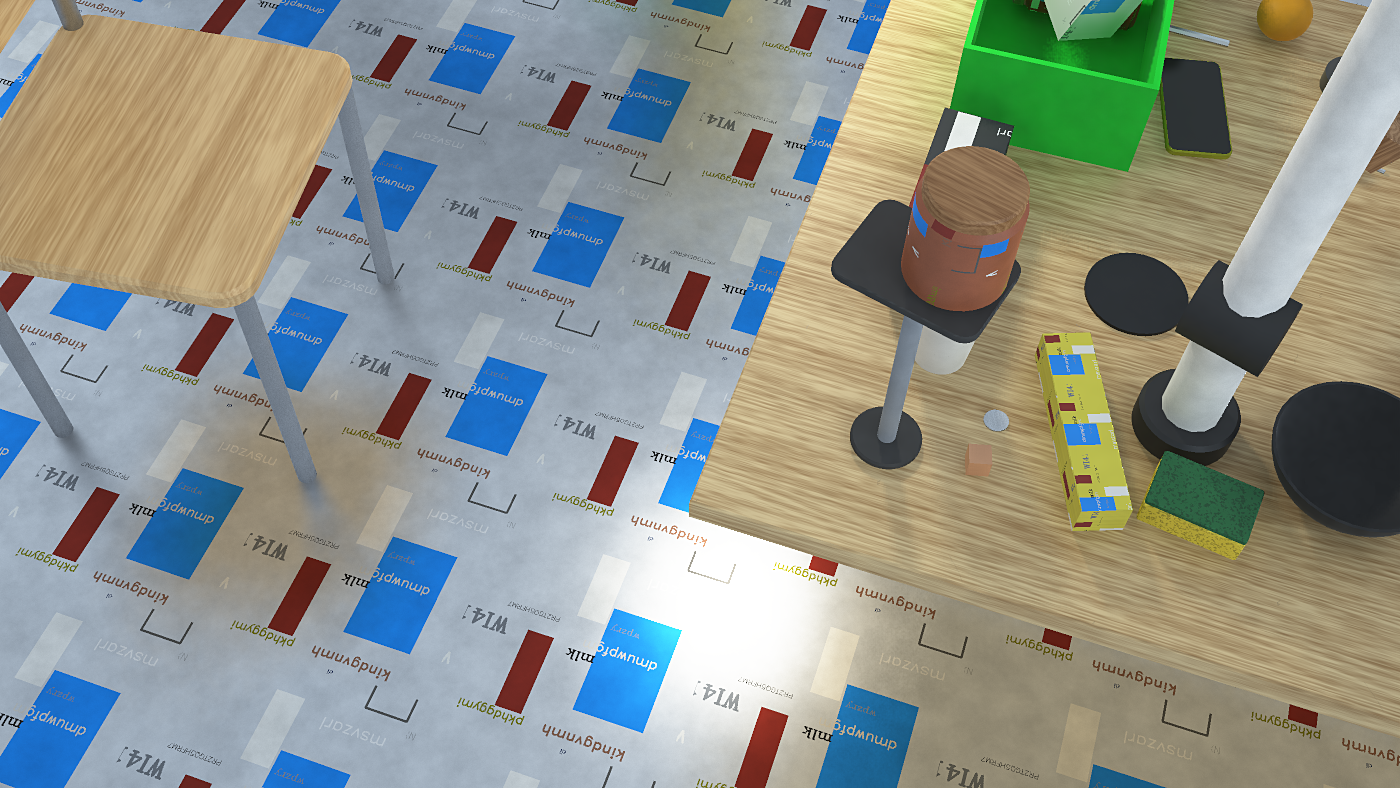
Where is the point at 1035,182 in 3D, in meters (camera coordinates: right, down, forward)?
(0.357, -0.225, 1.602)

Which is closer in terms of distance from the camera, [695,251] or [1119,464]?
[1119,464]

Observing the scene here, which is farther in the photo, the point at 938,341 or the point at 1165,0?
the point at 1165,0

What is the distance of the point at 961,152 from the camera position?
44.39 inches

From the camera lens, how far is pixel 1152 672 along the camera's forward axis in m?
2.079

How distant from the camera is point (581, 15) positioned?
2.793 metres

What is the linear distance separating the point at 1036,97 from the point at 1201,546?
1.653ft

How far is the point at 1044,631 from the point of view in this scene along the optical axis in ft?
6.922

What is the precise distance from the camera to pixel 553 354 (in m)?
2.356

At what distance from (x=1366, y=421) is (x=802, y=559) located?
918mm

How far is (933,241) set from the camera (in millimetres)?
1118

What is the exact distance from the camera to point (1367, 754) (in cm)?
202.0

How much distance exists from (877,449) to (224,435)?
48.33 inches

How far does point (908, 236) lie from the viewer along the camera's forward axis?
115.8 cm

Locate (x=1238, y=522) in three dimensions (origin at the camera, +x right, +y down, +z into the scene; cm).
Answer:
(47.6, 11.4, 133.2)

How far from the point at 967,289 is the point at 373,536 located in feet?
4.119

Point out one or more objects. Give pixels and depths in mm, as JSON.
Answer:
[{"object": "jar", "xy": [965, 228], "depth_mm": 1095}]

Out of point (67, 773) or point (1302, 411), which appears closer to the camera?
point (1302, 411)
